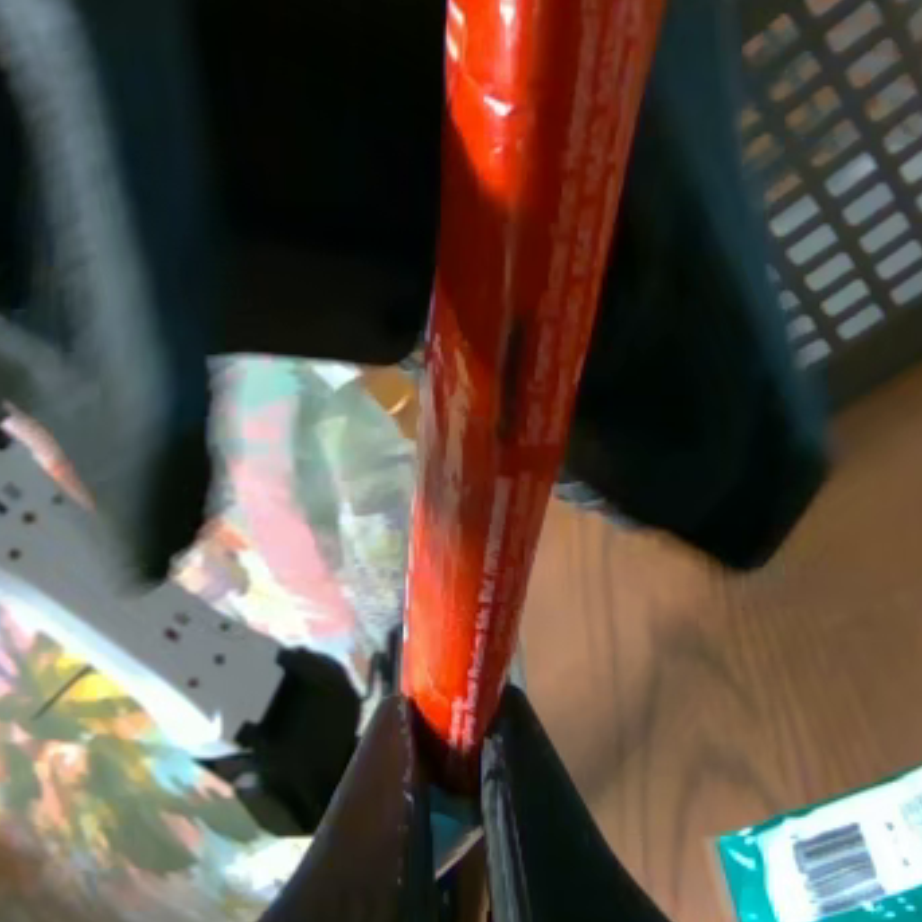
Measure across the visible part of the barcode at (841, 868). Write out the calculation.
Real span ≈ 2.9 cm
Edge pixels: (805, 881), (871, 859)
Span in pixels = √((871 - 805)² + (881 - 859)²) = 70 px
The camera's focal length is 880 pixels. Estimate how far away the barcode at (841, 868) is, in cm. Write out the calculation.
Distance from the camera = focal length × real span / span in pixels = 880 × 2.9 / 70 = 36.5 cm
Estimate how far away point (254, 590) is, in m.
1.197
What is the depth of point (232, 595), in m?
1.207
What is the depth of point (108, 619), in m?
0.429
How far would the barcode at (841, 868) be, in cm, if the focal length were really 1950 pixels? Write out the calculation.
Distance from the camera = focal length × real span / span in pixels = 1950 × 2.9 / 70 = 80.8 cm
